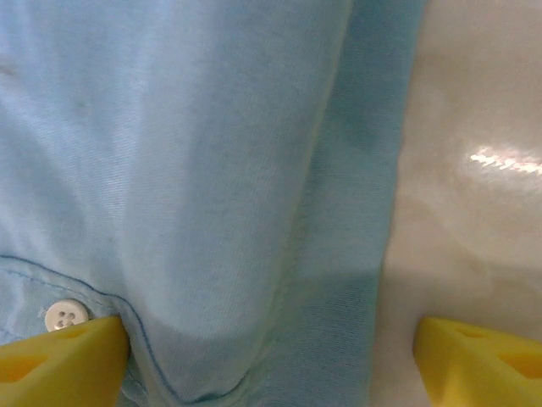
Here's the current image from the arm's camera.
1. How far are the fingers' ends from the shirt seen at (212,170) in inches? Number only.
2.0
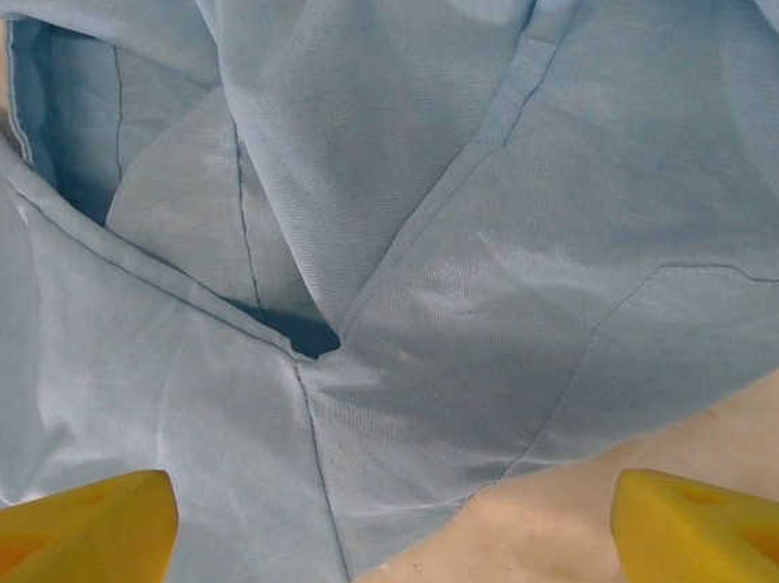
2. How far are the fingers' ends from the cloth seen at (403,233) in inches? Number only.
4.0
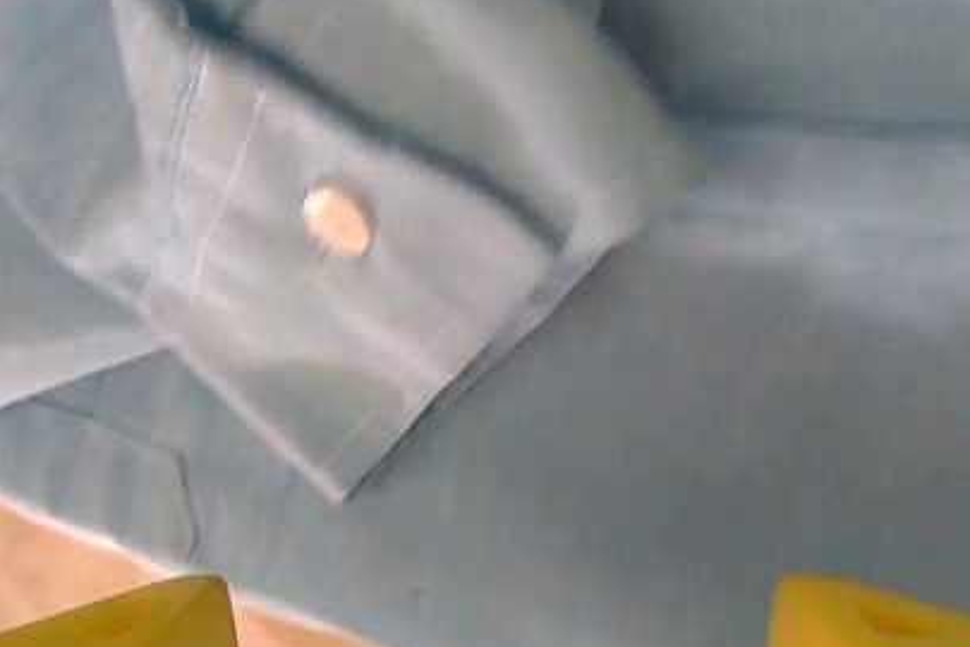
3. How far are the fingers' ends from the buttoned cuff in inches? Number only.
2.5
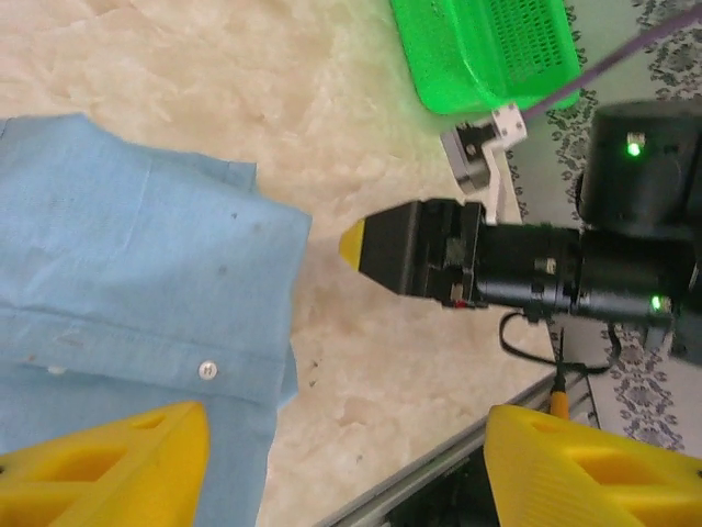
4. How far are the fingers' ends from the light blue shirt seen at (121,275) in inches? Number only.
8.7
